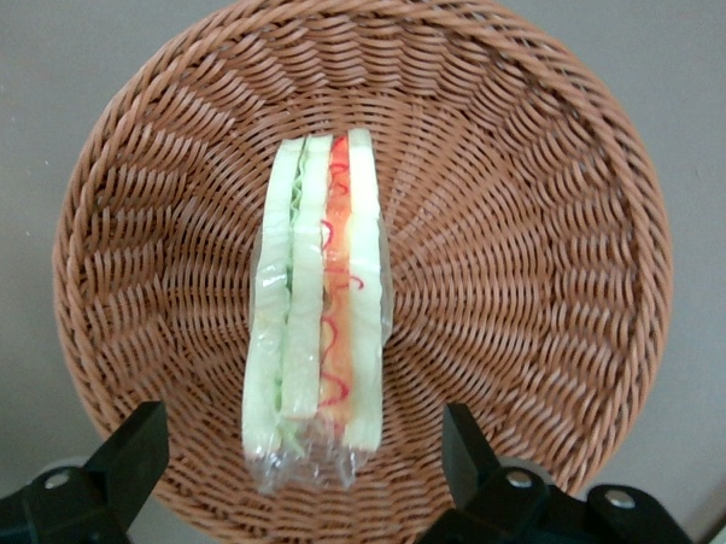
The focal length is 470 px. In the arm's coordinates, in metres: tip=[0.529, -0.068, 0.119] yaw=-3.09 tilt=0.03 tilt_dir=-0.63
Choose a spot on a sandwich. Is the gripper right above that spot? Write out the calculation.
Sandwich: at (315, 326)
Going straight down, the gripper lands at: (308, 410)
Offset right in the picture ≈ 0.002 m
Offset up in the picture ≈ 0.029 m
Picture right, in the arm's axes = (cos(yaw), sin(yaw)) = (cos(-3.09), sin(-3.09)) = (-0.999, -0.052)
Picture up, in the arm's axes = (-sin(yaw), cos(yaw)) = (0.052, -0.999)
Move = offset right × picture right + offset up × picture up = 0.002 × (-0.999, -0.052) + 0.029 × (0.052, -0.999) = (0.000, -0.029) m
Goal = tip + move = (0.529, -0.068) + (0.000, -0.029) = (0.529, -0.097) m
Distance to move = √(0.000² + (-0.029)²) = 0.029 m
Lined up (within 0.02 m)? 0.029 ≥ 0.02, so no
